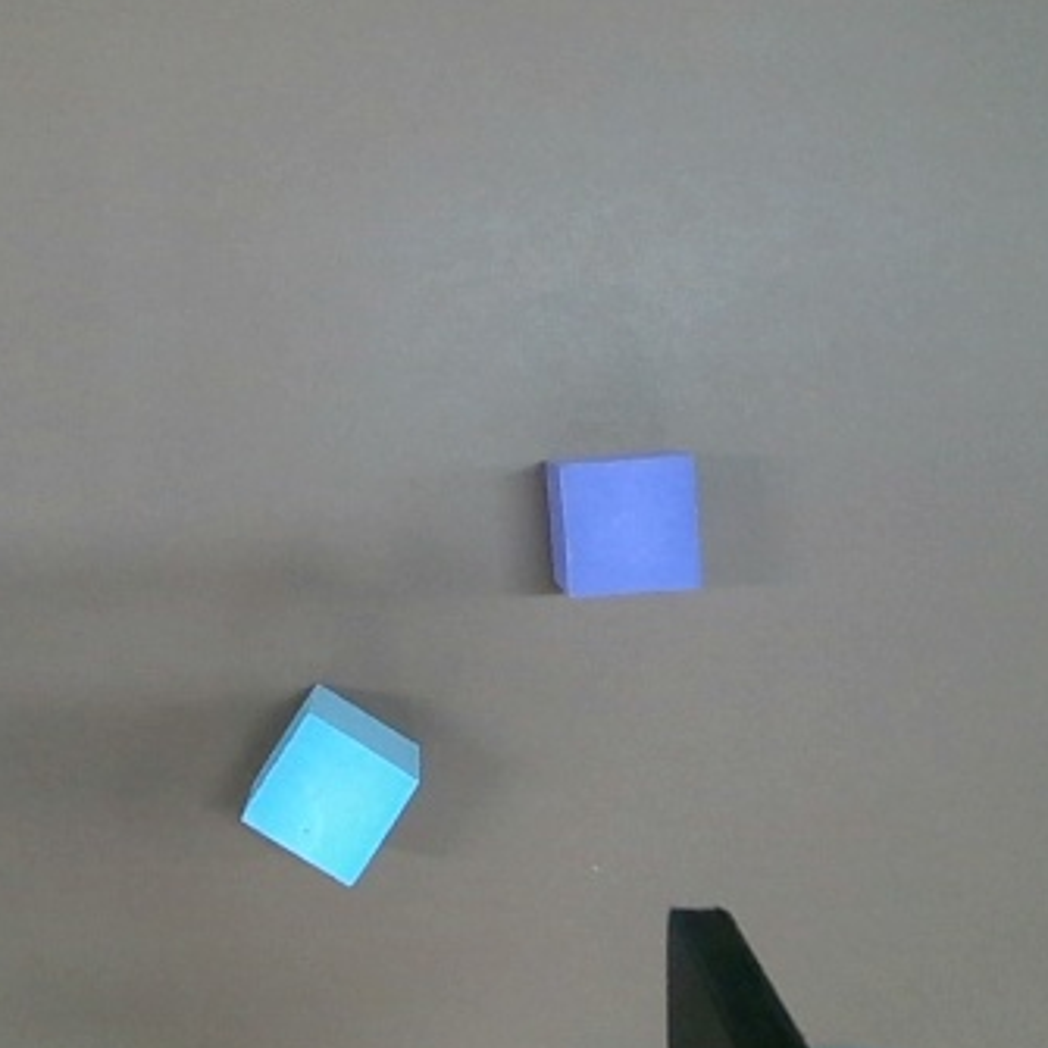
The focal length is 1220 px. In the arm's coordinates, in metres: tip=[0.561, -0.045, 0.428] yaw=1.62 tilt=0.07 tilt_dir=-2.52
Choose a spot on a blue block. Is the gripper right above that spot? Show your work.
Blue block: pixel (339, 777)
Spot straight below the gripper: (393, 561)
Gap right in the image ≈ -0.025 m
Gap up in the image ≈ -0.091 m
Image right, in the arm's axes = (cos(yaw), sin(yaw)) = (cos(1.62), sin(1.62)) = (-0.049, 0.999)
Image up, in the arm's axes = (-sin(yaw), cos(yaw)) = (-0.999, -0.049)
Move = gap right · image right + gap up · image up = -0.025 · (-0.049, 0.999) + (-0.091) · (-0.999, -0.049) = (0.092, -0.021) m
Target = tip + move = (0.561, -0.045) + (0.092, -0.021) = (0.653, -0.066) m
Distance to move = √(0.092² + (-0.021)²) = 0.094 m
Lined up (within 0.02 m)? 0.094 ≥ 0.02, so no
